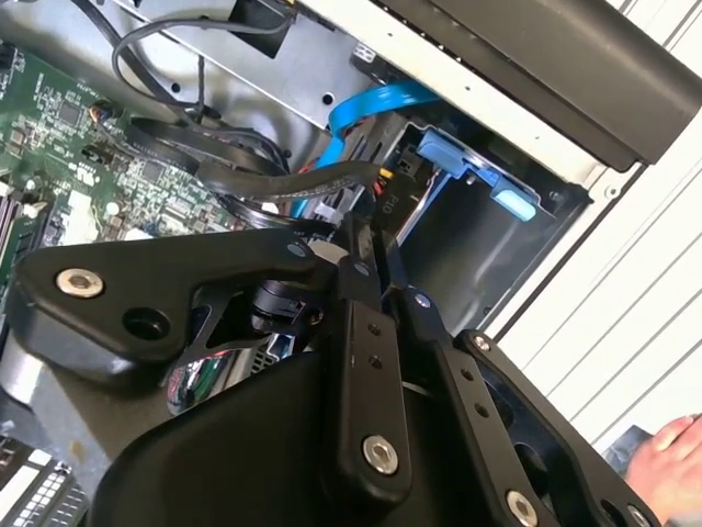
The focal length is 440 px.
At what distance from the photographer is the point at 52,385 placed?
0.214 ft

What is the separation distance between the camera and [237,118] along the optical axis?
0.941 ft

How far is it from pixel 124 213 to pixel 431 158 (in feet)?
0.783

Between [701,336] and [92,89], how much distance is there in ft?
1.648

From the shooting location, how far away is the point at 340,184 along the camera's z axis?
0.510 ft

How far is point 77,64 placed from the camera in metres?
0.275

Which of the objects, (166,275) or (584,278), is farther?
(584,278)

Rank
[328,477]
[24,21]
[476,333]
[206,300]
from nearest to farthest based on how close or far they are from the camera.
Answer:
[328,477], [206,300], [476,333], [24,21]

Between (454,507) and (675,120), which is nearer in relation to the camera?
(454,507)

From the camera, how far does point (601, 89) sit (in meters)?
0.132

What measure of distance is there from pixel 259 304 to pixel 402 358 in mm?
38

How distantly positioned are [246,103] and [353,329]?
23.6 centimetres

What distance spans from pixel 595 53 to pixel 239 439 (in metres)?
0.142

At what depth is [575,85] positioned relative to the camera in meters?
0.131

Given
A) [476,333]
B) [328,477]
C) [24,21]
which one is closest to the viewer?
[328,477]

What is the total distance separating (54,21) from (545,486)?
34.6cm

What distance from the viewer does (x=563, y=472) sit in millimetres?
89

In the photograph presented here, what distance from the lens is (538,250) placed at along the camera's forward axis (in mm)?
165

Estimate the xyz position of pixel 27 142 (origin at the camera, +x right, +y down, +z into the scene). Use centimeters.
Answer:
(-21.2, -7.9, 28.3)

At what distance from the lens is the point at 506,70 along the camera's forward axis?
5.12 inches

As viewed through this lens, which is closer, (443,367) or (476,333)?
(443,367)

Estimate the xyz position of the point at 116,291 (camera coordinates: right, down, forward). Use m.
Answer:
(-0.039, 0.005, 0.073)

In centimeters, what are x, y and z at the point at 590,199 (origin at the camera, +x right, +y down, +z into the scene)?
(8.2, -2.1, 14.7)
